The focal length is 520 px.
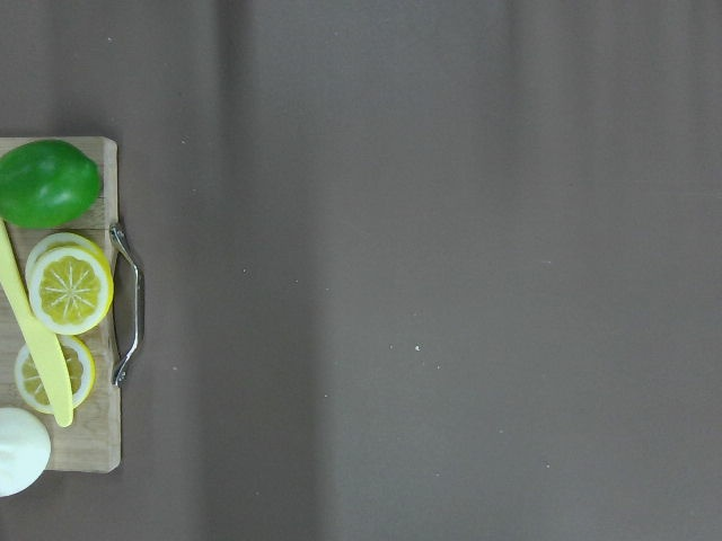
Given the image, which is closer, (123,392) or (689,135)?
(689,135)

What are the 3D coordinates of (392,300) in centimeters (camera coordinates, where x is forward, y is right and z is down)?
(37.0, 2.1, 2.2)

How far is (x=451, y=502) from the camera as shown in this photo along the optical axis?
0.37m

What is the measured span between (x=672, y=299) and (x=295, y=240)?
0.870 ft

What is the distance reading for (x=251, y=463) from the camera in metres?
0.38

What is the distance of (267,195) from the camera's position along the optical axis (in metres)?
0.37

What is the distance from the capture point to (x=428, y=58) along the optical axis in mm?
362

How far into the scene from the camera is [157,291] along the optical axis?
15.00 inches

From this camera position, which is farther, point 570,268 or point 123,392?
point 123,392

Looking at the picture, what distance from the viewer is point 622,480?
365mm

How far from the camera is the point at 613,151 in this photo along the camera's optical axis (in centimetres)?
35.6

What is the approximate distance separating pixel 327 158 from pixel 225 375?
17.4cm

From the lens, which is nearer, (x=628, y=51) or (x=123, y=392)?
(x=628, y=51)

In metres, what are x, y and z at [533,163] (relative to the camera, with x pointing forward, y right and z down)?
(0.360, 0.118, -0.072)

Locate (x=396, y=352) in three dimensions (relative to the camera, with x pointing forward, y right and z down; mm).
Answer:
(372, 24, 60)

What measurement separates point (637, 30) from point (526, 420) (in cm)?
27.8

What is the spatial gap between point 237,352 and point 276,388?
3.9cm

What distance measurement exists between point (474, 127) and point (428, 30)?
0.244 ft

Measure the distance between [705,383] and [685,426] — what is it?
0.108ft

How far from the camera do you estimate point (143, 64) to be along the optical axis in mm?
375

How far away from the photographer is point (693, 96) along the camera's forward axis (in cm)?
35.1
